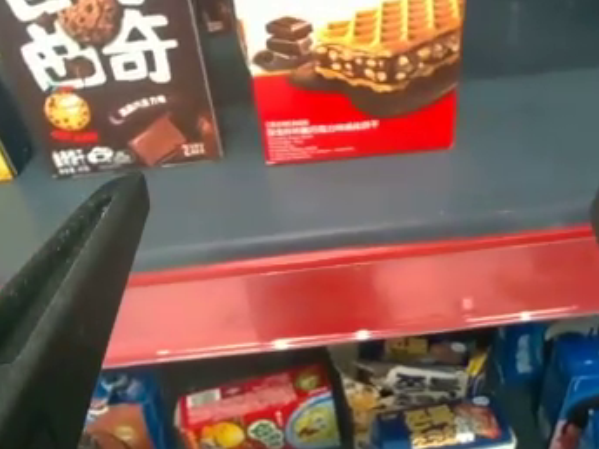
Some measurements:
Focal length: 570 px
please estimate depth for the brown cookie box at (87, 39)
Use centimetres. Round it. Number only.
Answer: 26
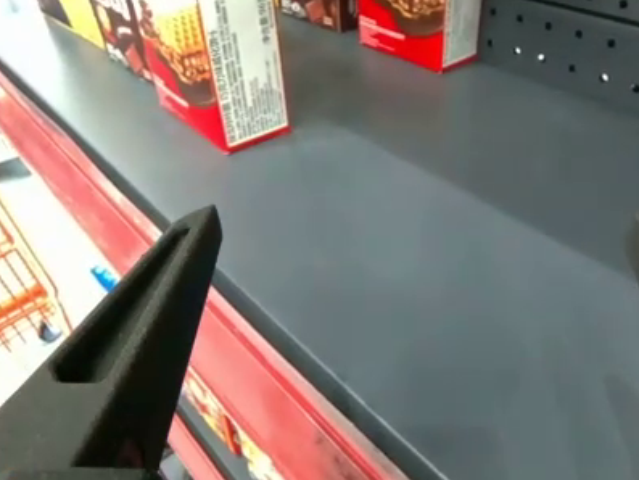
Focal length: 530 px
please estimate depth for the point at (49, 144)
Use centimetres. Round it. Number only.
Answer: 40
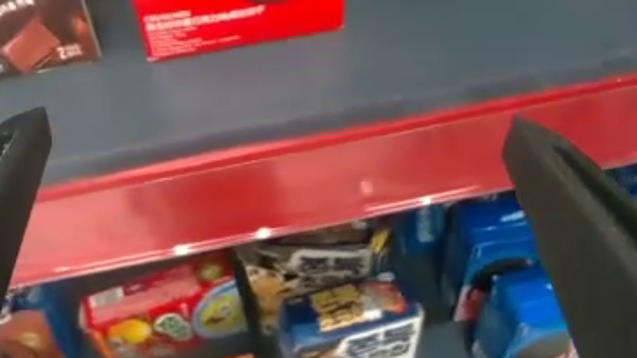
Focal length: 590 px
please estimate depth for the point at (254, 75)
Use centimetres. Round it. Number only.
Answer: 27
